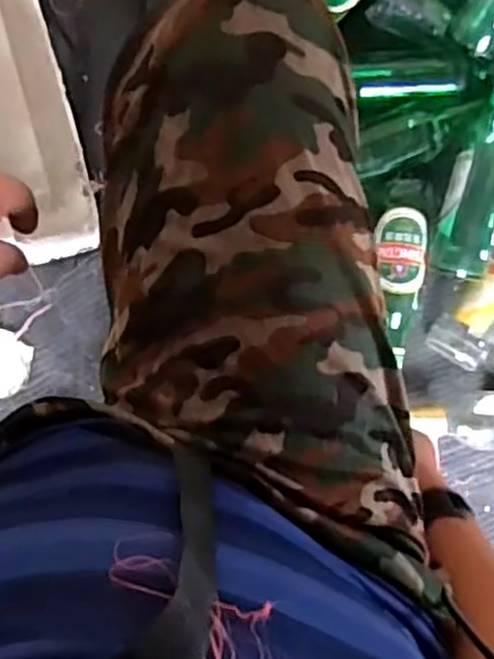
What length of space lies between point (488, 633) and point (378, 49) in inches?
27.63

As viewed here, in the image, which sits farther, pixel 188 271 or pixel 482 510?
pixel 482 510

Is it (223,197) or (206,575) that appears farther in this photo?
(223,197)

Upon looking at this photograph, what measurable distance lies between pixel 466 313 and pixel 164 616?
0.70 m

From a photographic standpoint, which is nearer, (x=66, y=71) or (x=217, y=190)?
(x=217, y=190)

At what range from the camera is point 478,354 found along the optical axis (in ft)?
2.94

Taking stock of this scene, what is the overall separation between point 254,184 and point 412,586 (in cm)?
25.1

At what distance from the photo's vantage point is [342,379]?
0.44m

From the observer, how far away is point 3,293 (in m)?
0.84

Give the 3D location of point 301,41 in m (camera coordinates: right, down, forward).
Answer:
(0.032, -0.172, 0.449)

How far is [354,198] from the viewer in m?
0.46

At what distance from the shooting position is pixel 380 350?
0.46 meters

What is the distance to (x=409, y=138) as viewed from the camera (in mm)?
841

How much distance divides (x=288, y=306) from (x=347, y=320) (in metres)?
0.04

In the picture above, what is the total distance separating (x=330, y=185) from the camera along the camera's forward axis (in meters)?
0.44

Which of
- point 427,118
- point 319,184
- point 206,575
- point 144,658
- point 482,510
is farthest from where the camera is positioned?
point 482,510

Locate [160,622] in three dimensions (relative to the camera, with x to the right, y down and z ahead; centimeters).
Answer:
(-3.0, 10.3, 25.8)

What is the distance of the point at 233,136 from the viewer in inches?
17.00

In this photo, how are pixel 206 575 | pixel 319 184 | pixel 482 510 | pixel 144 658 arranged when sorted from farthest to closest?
pixel 482 510 → pixel 319 184 → pixel 206 575 → pixel 144 658

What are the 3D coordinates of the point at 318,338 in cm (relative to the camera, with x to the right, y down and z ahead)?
(4.1, 0.5, 43.4)

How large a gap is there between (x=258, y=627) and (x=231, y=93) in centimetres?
29.2

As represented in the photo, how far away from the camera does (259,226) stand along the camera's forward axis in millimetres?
428

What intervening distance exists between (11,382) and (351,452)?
1.680ft
